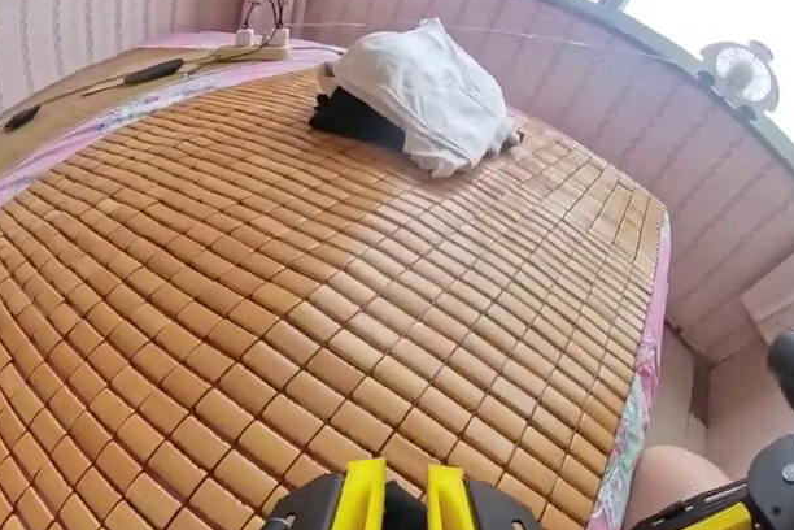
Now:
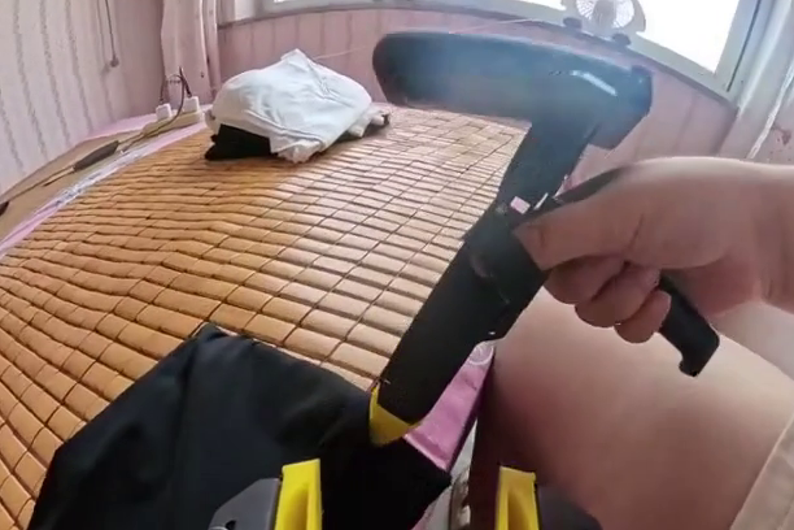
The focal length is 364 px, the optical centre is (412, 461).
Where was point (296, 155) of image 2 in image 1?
[438, 169]
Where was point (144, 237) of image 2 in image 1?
[241, 240]
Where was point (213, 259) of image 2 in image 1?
[363, 334]
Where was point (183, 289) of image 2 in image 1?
[330, 382]
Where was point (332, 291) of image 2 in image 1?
[520, 446]
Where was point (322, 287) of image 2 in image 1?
[509, 438]
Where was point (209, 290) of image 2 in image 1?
[371, 400]
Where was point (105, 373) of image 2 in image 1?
[232, 509]
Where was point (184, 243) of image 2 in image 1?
[312, 283]
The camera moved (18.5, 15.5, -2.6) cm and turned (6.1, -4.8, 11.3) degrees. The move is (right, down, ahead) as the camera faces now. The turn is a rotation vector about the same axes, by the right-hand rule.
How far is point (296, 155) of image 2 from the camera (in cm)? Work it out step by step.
Match in image 1: (438, 169)
Lens distortion: too large to triangulate
Depth by eye: about 44.9 cm
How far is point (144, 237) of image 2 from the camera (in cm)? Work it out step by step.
Match in image 1: (241, 240)
Lens distortion: too large to triangulate
Depth by eye: about 35.8 cm
